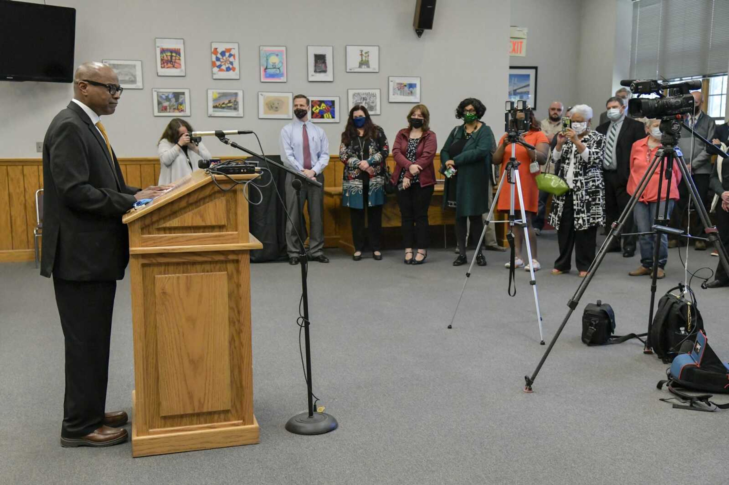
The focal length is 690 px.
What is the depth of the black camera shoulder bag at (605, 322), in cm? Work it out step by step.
Opposite edges: (581, 334), (647, 334)
Real size across the line of sight ≈ 37.5 cm
Apparent size = 647 − 581 = 66 px
Distance = focal length × real size / apparent size = 690 × 37.5 / 66 = 392.0 cm
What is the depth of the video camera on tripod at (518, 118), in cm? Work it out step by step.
Opposite edges: (518, 100), (518, 141)
Real size across the line of sight ≈ 26.0 cm
Apparent size = 141 − 100 = 41 px
Distance = focal length × real size / apparent size = 690 × 26.0 / 41 = 437.6 cm
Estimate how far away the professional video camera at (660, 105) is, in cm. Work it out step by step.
Opposite edges: (620, 84), (701, 85)
Real size across the line of sight ≈ 37.3 cm
Apparent size = √((701 − 620)² + (85 − 84)²) = 81 px
Distance = focal length × real size / apparent size = 690 × 37.3 / 81 = 317.7 cm
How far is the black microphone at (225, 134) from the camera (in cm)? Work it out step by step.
Opposite edges: (191, 134), (253, 132)
Real size across the line of sight ≈ 23.2 cm
Apparent size = √((253 − 191)² + (134 − 132)²) = 62 px
Distance = focal length × real size / apparent size = 690 × 23.2 / 62 = 258.2 cm
